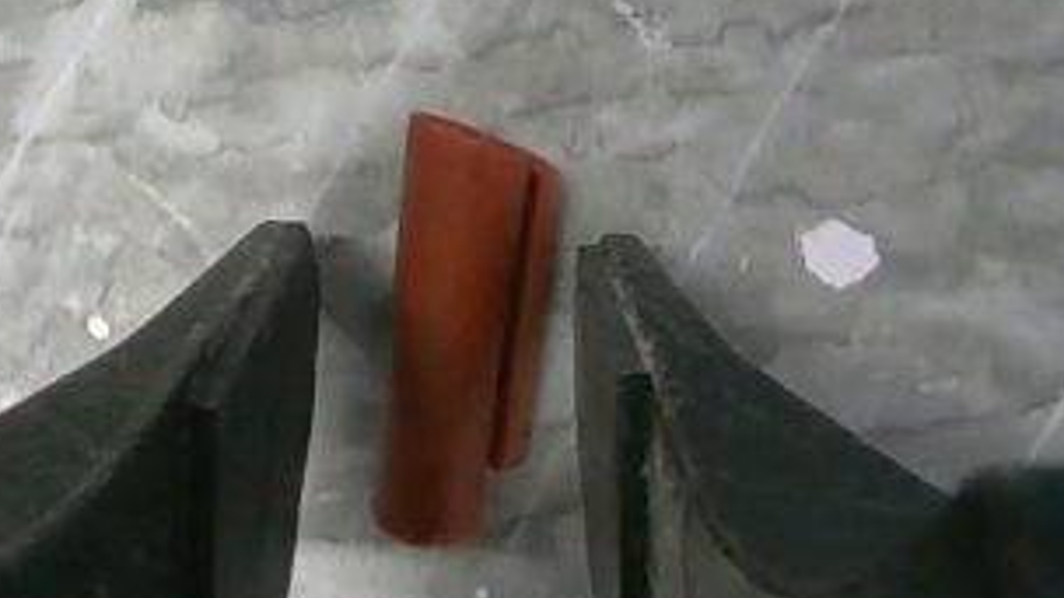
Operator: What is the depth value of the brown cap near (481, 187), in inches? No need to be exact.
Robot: 6 inches
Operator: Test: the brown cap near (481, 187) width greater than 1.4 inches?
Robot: Nope
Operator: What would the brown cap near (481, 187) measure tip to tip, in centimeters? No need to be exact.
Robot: 4 centimeters
